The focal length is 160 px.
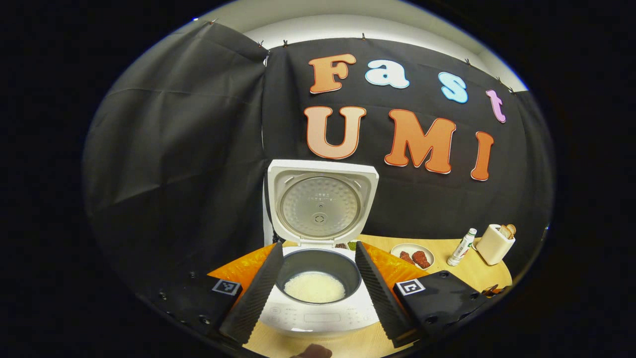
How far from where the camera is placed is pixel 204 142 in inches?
21.18

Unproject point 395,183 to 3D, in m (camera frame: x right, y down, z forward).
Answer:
(0.380, 0.008, 0.715)

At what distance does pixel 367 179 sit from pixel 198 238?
75.2 cm

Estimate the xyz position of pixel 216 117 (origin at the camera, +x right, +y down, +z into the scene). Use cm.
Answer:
(-46.8, -33.9, 56.9)

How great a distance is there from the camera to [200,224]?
55.6cm

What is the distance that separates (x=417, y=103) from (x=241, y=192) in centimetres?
108.5

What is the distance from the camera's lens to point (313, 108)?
0.80m

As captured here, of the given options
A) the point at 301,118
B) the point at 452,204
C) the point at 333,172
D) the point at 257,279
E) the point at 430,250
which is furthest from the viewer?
the point at 301,118

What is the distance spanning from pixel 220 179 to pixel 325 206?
588mm

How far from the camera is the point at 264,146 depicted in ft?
3.26

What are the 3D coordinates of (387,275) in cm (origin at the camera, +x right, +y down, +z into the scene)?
(4.8, 7.2, 8.3)

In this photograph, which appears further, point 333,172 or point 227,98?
point 227,98

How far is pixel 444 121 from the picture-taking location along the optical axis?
1.763ft

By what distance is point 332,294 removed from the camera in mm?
305

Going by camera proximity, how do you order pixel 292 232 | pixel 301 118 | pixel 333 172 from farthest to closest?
1. pixel 301 118
2. pixel 292 232
3. pixel 333 172

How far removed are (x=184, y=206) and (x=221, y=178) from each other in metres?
0.26

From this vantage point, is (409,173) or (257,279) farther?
(409,173)

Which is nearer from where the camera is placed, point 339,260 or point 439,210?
point 339,260

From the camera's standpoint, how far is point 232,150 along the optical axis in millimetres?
726

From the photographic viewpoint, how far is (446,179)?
60.2 cm

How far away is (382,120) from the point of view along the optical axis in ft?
2.20

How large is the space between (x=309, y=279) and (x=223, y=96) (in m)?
0.93

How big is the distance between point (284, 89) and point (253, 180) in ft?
2.27
